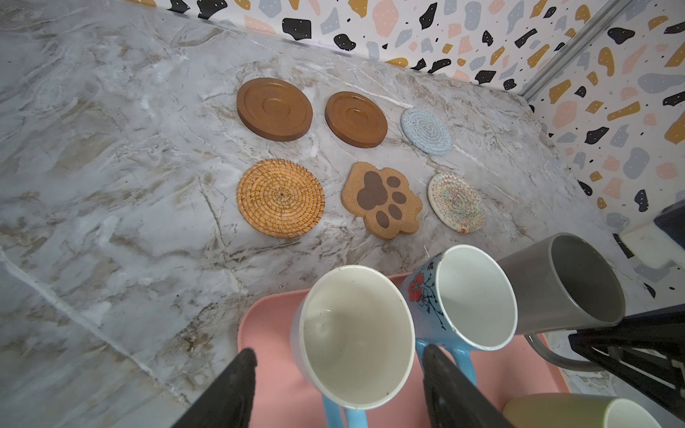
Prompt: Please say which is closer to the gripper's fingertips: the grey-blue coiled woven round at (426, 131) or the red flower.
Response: the red flower

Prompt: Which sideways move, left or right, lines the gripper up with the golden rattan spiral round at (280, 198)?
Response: left

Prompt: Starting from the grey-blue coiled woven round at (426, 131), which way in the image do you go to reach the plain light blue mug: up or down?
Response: down

